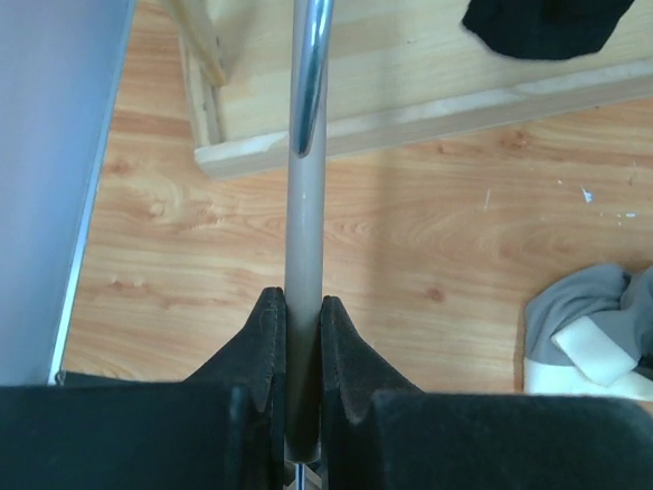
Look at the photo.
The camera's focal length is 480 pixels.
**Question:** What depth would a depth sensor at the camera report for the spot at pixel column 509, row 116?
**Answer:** 459 millimeters.

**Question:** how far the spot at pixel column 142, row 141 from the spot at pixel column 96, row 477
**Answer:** 505 millimeters.

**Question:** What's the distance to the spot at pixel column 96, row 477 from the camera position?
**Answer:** 31 millimeters.

